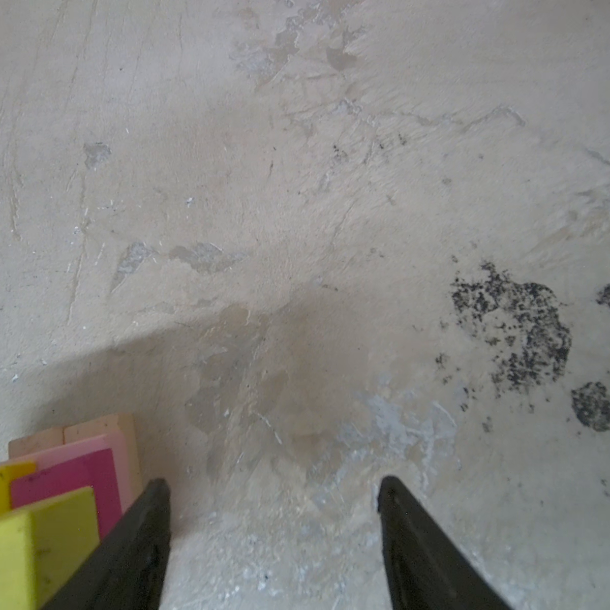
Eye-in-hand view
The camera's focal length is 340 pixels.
(1) Where's the yellow cube at (3, 564) relative to you, gripper frame, all three ways, in cm?
Solution: left: 6.3, down: 0.1, back: 1.5
(2) how much left or right till im lined up with the orange block at (47, 439)
I need it in cm.
Solution: left: 9.4
(3) Is the dark stain at (593, 407) positioned to the left or right of the gripper in this frame?
Solution: right
(4) how far ahead along the gripper direction is the orange block at (47, 439)
I need it in cm. Number only.
Solution: 4.6
